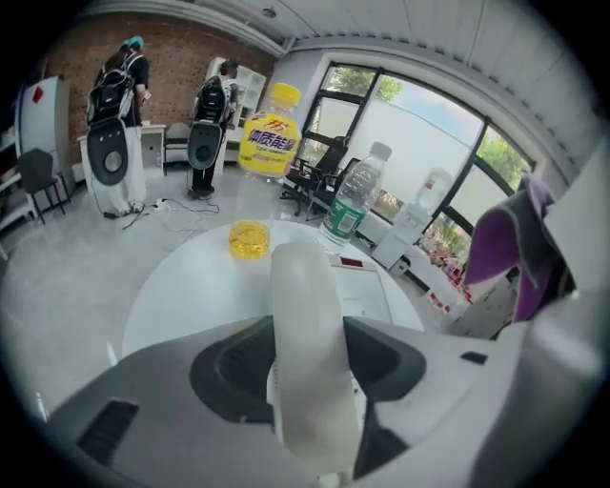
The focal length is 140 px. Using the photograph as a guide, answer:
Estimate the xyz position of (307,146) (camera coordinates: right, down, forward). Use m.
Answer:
(0.015, -1.908, 2.437)

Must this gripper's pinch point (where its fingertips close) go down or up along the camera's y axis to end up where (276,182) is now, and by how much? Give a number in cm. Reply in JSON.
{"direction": "up", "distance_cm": 12.6}

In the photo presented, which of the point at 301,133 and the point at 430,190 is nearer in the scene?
the point at 430,190

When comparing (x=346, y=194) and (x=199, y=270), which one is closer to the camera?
(x=199, y=270)

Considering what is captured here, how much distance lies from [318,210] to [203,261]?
2096mm

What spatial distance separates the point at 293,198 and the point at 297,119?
149.0cm

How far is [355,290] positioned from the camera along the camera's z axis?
0.16 metres

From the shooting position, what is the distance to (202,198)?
55.76 inches

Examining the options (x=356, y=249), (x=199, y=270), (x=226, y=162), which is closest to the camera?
(x=199, y=270)

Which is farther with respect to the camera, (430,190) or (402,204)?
(402,204)

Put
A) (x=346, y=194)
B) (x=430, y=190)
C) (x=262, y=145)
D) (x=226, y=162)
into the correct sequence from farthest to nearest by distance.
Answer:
1. (x=226, y=162)
2. (x=430, y=190)
3. (x=346, y=194)
4. (x=262, y=145)

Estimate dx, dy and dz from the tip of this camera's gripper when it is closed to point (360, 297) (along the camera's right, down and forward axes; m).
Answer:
(0.057, 0.010, 0.050)

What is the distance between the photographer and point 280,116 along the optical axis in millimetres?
111

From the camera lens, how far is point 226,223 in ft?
4.15

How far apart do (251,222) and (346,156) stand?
2.48 meters

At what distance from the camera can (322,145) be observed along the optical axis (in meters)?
2.27

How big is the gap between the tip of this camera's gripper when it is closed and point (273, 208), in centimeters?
14.1

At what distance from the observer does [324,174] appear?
1553mm

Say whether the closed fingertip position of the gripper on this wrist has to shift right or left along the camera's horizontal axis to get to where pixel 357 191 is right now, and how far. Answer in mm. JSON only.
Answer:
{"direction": "right", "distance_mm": 72}

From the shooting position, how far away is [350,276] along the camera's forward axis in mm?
171

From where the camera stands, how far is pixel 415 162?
1.56 meters

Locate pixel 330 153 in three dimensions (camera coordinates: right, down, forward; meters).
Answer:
(0.326, -1.258, 1.763)

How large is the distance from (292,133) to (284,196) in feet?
6.56

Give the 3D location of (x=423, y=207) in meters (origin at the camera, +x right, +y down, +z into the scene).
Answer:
(1.300, -0.419, 1.300)

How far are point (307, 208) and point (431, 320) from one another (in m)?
2.28

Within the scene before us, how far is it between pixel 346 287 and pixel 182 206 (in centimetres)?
174.7

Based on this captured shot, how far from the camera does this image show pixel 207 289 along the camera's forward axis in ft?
0.50
